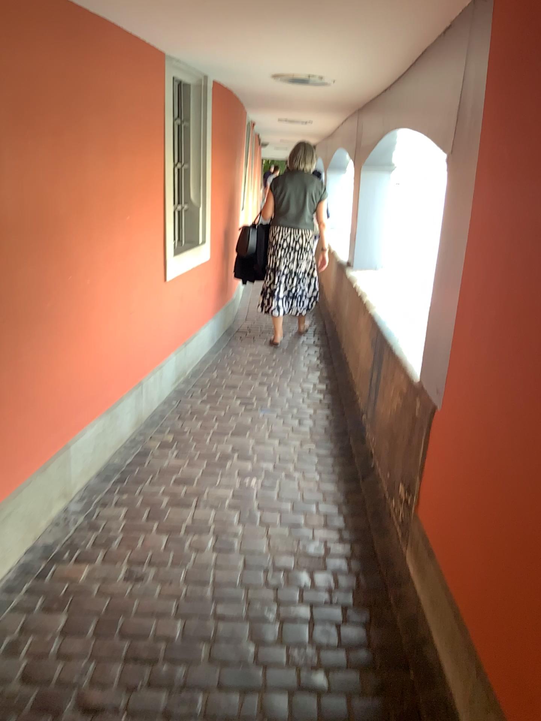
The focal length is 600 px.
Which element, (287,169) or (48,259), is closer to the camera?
(48,259)

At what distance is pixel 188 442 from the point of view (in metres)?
3.26

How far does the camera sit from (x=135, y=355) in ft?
10.9

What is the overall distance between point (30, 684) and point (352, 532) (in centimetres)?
131

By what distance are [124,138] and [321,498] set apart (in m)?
1.92

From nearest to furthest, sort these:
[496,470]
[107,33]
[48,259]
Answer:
[496,470], [48,259], [107,33]

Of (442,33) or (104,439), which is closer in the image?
(442,33)

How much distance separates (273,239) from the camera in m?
4.89

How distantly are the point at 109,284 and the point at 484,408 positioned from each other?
1877mm

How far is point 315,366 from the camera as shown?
464 cm

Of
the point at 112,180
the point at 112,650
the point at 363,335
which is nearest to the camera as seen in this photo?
the point at 112,650

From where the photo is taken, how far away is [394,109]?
11.0 feet

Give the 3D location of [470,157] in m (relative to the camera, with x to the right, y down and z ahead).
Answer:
(0.64, -0.62, 1.92)

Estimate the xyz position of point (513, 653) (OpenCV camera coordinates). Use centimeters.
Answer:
(55, 68, 135)

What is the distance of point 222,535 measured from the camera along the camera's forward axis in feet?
8.00

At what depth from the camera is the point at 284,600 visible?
2.08 m

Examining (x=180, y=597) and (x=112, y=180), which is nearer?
(x=180, y=597)

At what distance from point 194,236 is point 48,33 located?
2.21 meters

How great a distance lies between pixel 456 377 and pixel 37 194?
1565mm

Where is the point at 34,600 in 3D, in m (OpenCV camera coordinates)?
(-0.79, 0.83, 2.02)

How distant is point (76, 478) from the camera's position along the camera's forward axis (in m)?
2.69

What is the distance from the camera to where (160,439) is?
3279 millimetres

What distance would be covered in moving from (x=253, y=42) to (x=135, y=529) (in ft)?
7.19
